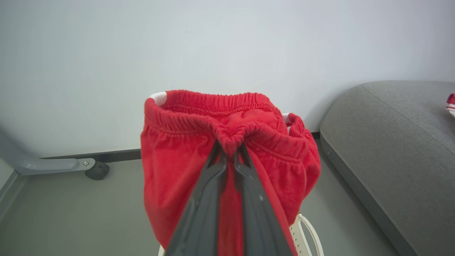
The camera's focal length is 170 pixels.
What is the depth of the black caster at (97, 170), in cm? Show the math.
True size ≈ 6.4 cm
Edges: (90, 178), (105, 163)
Apparent size = √((105 − 90)² + (178 − 163)²) = 21 px
Depth = focal length × true size ÷ apparent size = 170 × 6.4 ÷ 21 = 51.8 cm
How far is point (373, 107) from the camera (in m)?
0.477
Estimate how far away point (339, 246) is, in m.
0.481
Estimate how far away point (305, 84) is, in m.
0.556
